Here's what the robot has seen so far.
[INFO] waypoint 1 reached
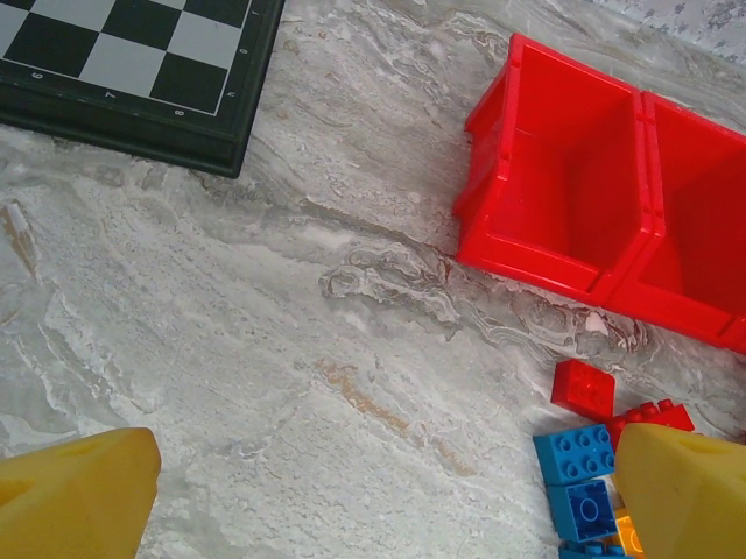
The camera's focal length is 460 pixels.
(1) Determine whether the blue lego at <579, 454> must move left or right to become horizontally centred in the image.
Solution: left
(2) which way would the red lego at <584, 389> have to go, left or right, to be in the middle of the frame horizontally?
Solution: left
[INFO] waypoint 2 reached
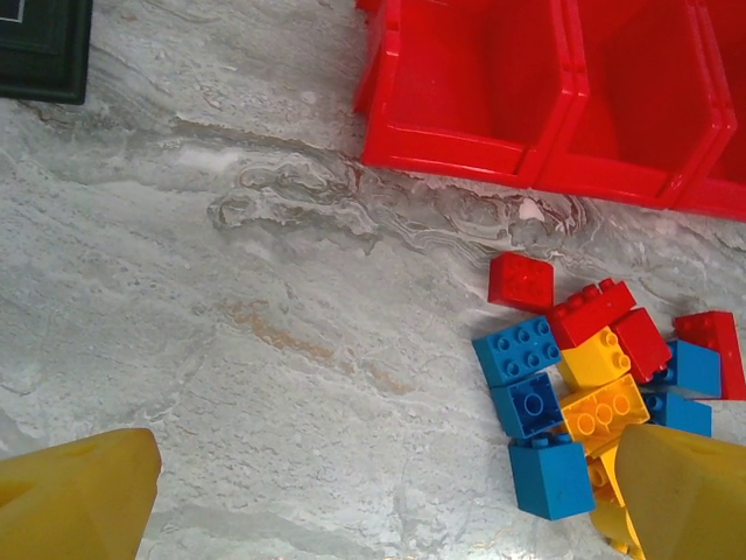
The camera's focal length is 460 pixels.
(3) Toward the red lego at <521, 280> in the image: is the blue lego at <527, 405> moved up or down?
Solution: up
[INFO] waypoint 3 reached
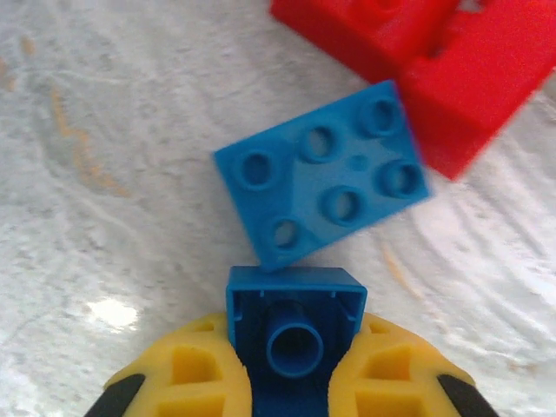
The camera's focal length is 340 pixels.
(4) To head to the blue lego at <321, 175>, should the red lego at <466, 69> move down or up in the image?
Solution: down
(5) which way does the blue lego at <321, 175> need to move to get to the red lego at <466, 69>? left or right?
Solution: right
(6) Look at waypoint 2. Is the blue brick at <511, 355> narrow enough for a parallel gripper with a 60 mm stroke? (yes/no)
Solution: yes
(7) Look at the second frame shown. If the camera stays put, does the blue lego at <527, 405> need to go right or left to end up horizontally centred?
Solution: left
